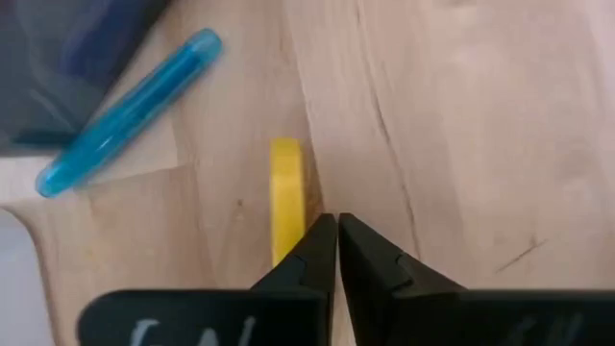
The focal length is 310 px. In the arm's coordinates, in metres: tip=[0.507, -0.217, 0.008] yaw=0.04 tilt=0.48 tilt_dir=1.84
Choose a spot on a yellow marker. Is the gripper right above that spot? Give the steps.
Yellow marker: at (286, 187)
Going straight down, the gripper lands at: (339, 229)
Error right in the image ~ -0.016 m
Error up in the image ~ 0.014 m
Image right, in the arm's axes = (cos(yaw), sin(yaw)) = (cos(0.04), sin(0.04)) = (0.999, 0.040)
Image up, in the arm's axes = (-sin(yaw), cos(yaw)) = (-0.040, 0.999)
Move = error right * image right + error up * image up = -0.016 * (0.999, 0.040) + 0.014 * (-0.040, 0.999) = (-0.017, 0.013) m
Target = tip + move = (0.507, -0.217) + (-0.017, 0.013) = (0.490, -0.204) m
Length of the move = sqrt((-0.017)**2 + 0.013**2) = 0.021 m
Lined up (within 0.02 m)? 0.021 >= 0.02, so no
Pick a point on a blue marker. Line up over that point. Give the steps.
Blue marker: at (130, 110)
Going straight down, the gripper lands at: (339, 229)
Error right in the image ~ -0.077 m
Error up in the image ~ 0.044 m
Image right, in the arm's axes = (cos(yaw), sin(yaw)) = (cos(0.04), sin(0.04)) = (0.999, 0.040)
Image up, in the arm's axes = (-sin(yaw), cos(yaw)) = (-0.040, 0.999)
Move = error right * image right + error up * image up = -0.077 * (0.999, 0.040) + 0.044 * (-0.040, 0.999) = (-0.079, 0.041) m
Target = tip + move = (0.507, -0.217) + (-0.079, 0.041) = (0.428, -0.176) m
Length of the move = sqrt((-0.079)**2 + 0.041**2) = 0.089 m
Lined up already (within 0.02 m)? 0.089 >= 0.02, so no
